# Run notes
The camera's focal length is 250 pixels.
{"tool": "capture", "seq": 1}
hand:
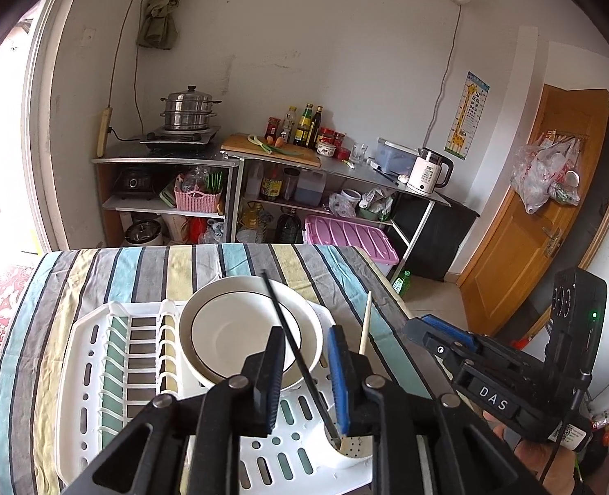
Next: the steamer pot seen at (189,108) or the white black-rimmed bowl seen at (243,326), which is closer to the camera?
white black-rimmed bowl

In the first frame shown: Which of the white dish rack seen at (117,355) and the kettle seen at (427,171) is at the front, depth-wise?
white dish rack

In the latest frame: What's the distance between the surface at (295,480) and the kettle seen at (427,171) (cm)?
131.1

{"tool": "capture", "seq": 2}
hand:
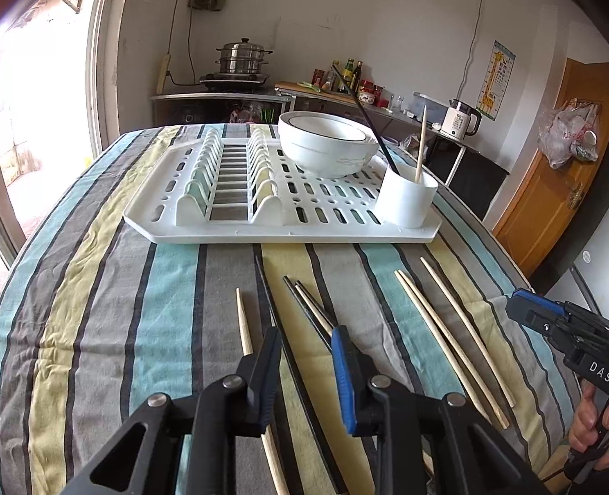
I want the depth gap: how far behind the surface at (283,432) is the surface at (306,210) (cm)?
16.8

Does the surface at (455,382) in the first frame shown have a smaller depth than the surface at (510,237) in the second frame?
Yes.

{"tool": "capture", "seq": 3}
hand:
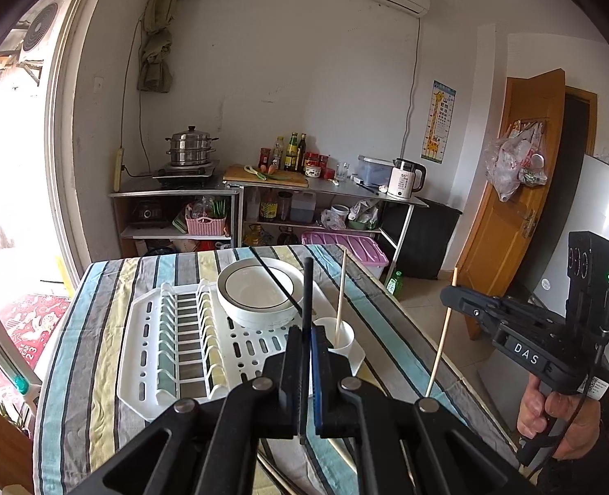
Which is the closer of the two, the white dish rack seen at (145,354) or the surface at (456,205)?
white dish rack seen at (145,354)

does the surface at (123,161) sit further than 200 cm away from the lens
No.

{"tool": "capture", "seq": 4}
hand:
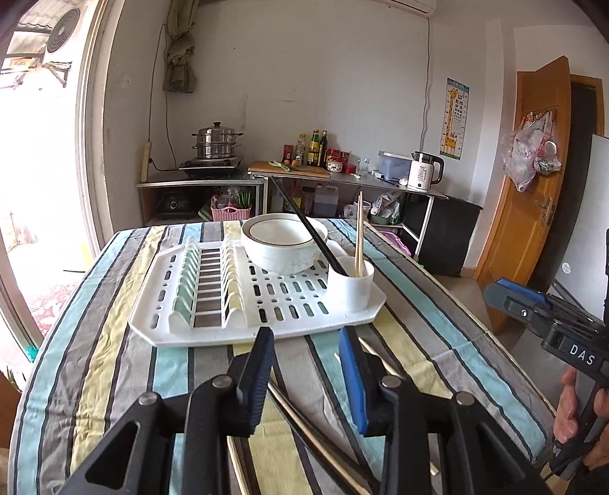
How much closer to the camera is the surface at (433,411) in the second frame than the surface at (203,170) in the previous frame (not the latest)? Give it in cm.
108.5

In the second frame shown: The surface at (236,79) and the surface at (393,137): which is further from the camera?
surface at (393,137)

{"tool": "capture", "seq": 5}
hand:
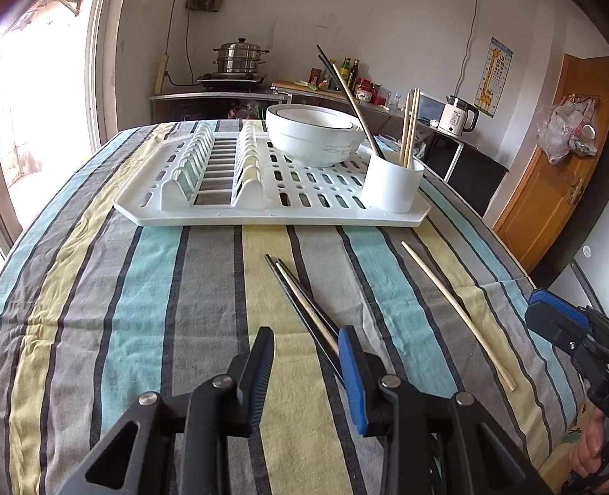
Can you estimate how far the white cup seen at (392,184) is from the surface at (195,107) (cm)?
135.0

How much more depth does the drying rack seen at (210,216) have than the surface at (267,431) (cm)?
11.3

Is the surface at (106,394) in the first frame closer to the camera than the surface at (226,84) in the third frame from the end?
Yes.

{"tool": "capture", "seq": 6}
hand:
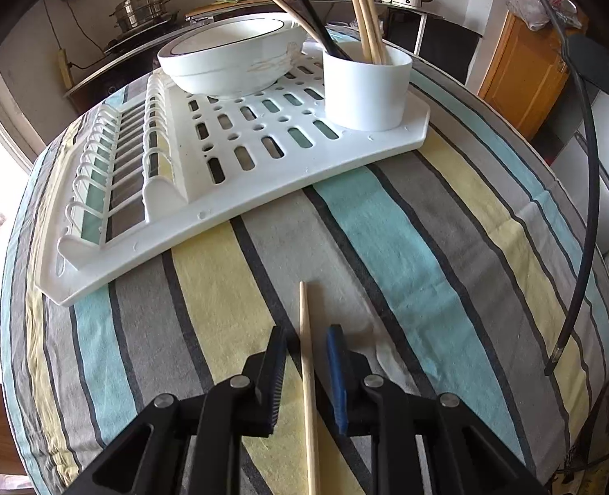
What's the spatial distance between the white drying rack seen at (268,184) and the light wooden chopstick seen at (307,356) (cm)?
10.4

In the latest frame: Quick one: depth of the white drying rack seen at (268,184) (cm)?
15.4

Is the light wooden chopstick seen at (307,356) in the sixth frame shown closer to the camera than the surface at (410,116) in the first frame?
Yes.

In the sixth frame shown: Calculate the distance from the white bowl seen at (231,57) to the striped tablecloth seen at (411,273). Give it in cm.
21.0

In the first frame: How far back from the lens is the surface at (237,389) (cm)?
7.1

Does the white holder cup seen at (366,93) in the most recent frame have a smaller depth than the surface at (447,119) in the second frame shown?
Yes.

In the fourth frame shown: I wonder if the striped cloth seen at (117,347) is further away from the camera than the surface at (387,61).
No.

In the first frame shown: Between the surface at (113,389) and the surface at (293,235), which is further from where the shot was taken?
surface at (293,235)

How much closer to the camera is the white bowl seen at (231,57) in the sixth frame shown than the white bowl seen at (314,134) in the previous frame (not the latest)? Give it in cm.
14.3

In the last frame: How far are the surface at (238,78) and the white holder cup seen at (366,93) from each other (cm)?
11.4

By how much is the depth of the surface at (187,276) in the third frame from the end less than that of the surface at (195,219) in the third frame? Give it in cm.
85.2

